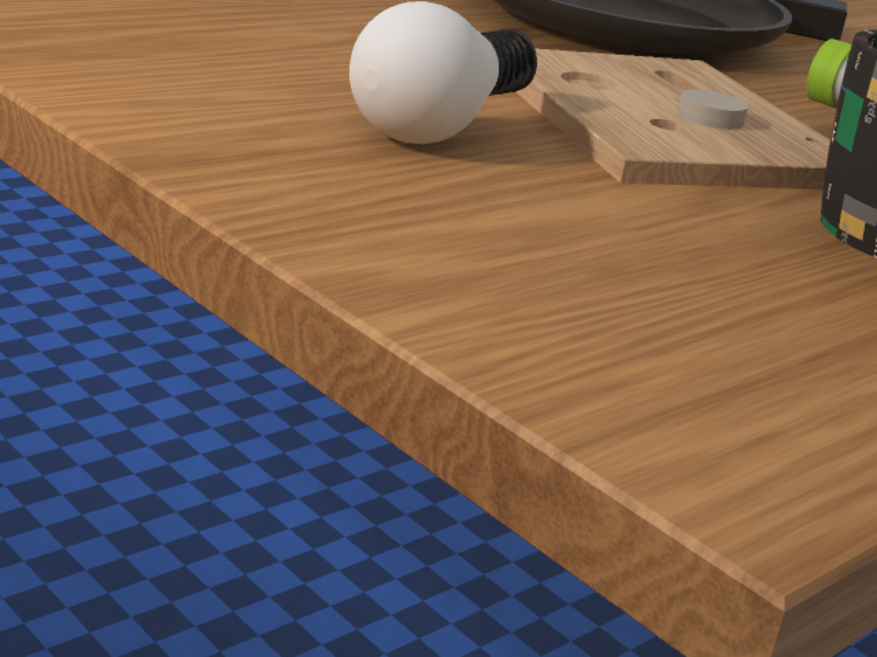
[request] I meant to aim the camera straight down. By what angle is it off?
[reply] 65 degrees
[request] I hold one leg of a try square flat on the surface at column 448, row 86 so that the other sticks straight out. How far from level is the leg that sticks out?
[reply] 7 degrees
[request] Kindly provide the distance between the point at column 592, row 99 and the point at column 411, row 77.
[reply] 124 mm
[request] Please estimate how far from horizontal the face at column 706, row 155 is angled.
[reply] 0 degrees
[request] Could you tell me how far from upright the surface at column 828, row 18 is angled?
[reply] 0 degrees
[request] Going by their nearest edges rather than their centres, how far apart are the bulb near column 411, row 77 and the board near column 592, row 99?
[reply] 21 mm
